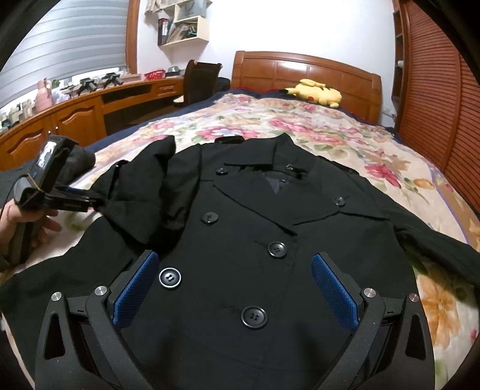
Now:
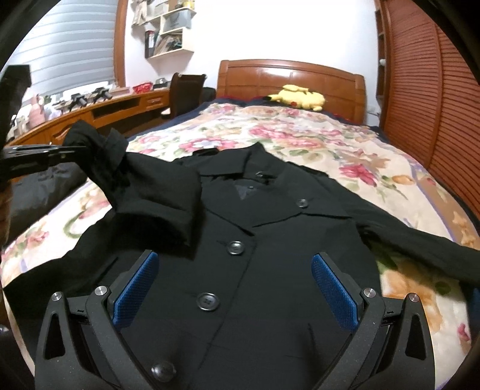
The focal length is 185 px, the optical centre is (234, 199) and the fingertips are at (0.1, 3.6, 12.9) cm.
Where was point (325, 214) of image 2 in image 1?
[363, 214]
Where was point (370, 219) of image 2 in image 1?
[405, 222]
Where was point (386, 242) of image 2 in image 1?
[421, 247]
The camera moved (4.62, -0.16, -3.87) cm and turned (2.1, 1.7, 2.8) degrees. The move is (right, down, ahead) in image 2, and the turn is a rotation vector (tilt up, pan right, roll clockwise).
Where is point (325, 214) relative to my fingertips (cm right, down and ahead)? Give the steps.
Match in image 1: (363, 214)
Lens distortion: too large to triangulate
Estimated depth ≈ 29.5 cm
Right of the camera ≈ 15.8 cm
Down from the camera ≈ 2.7 cm
From the fingertips = (right, down, depth) − fingertips = (15.8, 2.7, 29.5) − (0.1, 3.6, 12.9) = (15.7, -0.9, 16.6) cm
Would closing now pinch that exact spot? no
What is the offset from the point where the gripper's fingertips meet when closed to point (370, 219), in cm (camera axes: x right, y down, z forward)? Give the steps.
Match in image 1: (405, 222)
Lens distortion: too large to triangulate
Estimated depth ≈ 24.6 cm
Right of the camera ≈ 22.6 cm
Down from the camera ≈ 3.4 cm
From the fingertips = (right, down, depth) − fingertips = (22.6, 3.4, 24.6) − (0.1, 3.6, 12.9) = (22.5, -0.2, 11.7) cm
Would closing now pinch that exact spot? no
